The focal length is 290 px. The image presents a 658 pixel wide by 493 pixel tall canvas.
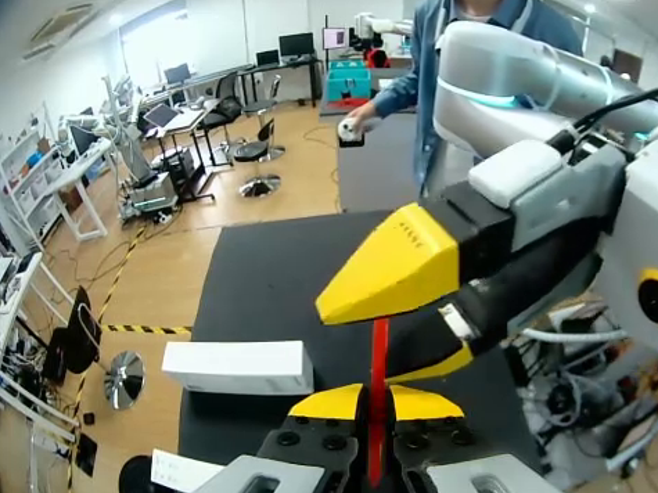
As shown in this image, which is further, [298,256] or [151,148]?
[151,148]

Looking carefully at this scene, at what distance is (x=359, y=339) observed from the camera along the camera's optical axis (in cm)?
58.4

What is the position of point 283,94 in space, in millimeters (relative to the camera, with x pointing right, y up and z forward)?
(-851, 2521, 4425)

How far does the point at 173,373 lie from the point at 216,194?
2392 millimetres

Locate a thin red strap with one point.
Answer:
(377, 384)

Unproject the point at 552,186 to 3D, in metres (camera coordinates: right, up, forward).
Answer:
(0.071, 0.021, 0.073)

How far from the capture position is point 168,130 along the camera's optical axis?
1.970m

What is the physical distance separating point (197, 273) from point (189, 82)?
4.241 m

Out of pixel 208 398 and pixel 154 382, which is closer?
pixel 208 398

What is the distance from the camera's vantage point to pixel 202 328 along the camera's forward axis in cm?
63.7

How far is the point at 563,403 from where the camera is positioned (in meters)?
0.796

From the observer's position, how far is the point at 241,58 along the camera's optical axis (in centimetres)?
425.3

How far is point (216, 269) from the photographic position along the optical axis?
777mm

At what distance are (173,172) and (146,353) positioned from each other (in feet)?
5.437

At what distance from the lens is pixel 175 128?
6.459ft

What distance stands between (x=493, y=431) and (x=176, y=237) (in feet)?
7.923

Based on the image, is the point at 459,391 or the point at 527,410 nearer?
the point at 459,391

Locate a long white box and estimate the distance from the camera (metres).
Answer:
(236, 364), 0.451 metres

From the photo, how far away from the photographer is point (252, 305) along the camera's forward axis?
67.7 cm
